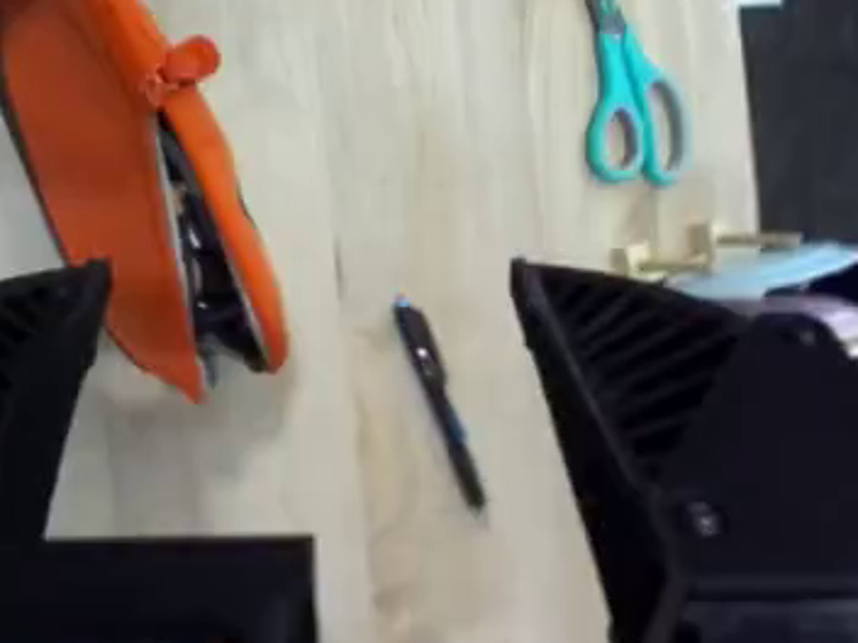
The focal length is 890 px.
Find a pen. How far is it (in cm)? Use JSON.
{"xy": [408, 317], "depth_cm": 50.4}
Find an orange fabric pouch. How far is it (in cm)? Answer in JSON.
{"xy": [127, 157], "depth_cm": 37.1}
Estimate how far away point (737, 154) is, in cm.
60.7
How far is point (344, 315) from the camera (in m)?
0.497
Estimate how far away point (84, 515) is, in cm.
44.3
